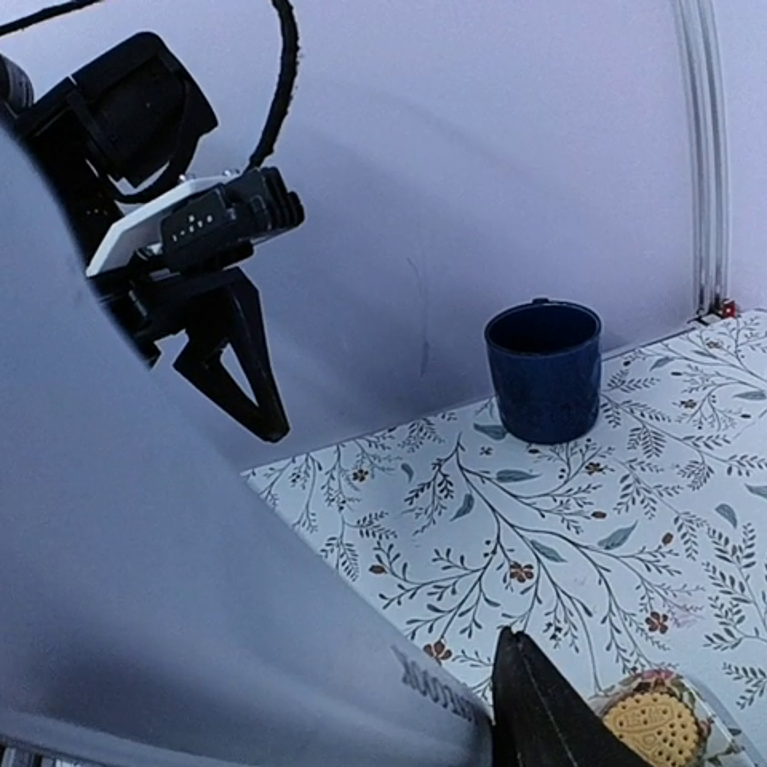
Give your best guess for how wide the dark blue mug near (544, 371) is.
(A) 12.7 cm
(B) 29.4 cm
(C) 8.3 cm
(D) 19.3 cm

C

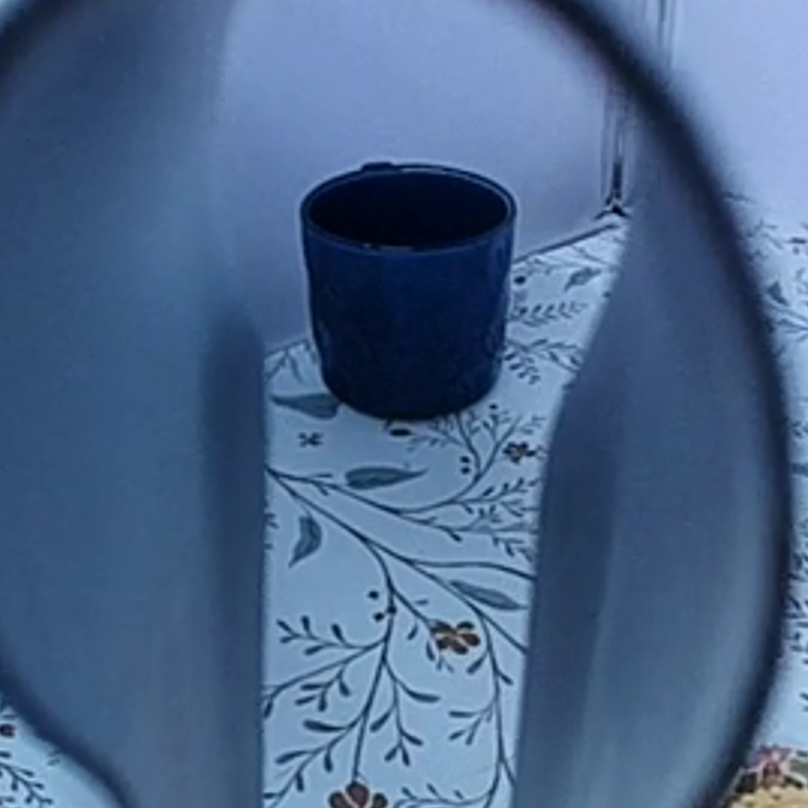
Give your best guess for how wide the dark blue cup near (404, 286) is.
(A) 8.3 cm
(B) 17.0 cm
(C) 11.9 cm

A

